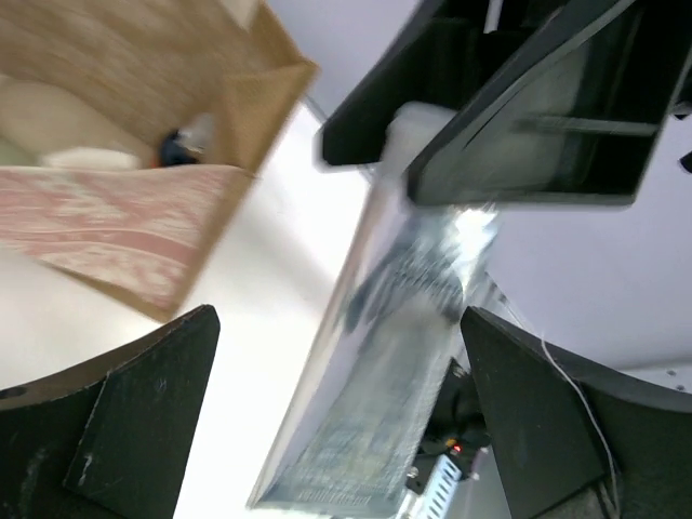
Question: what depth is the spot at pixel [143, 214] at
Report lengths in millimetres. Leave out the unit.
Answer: 264

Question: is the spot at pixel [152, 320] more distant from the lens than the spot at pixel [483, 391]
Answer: Yes

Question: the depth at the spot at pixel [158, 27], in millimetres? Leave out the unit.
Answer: 355

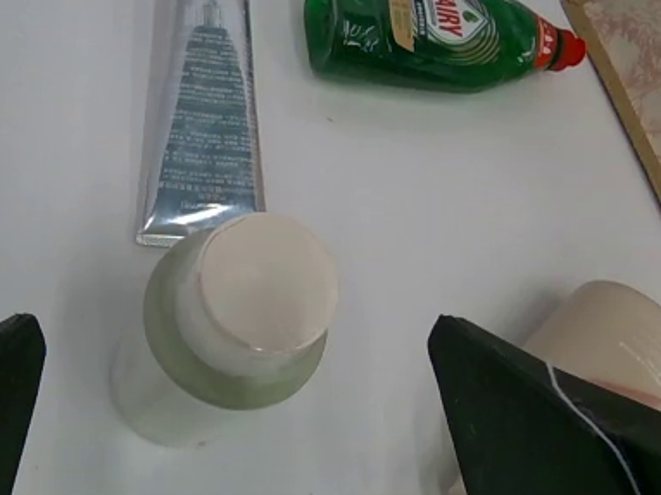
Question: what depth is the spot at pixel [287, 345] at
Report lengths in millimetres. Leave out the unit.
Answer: 205

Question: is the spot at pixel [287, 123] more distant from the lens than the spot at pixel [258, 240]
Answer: Yes

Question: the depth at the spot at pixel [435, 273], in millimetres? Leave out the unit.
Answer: 426

